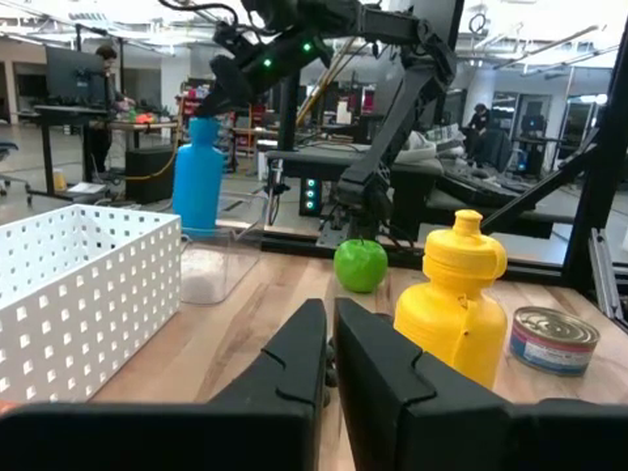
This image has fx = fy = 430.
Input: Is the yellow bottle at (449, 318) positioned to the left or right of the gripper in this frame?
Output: My answer: right.
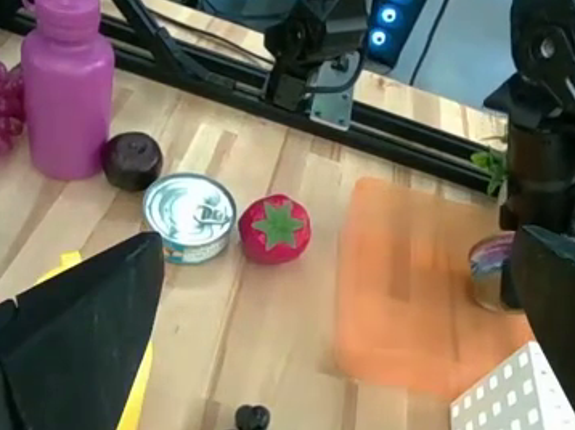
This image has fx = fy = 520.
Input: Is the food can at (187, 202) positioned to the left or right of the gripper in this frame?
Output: My answer: left.
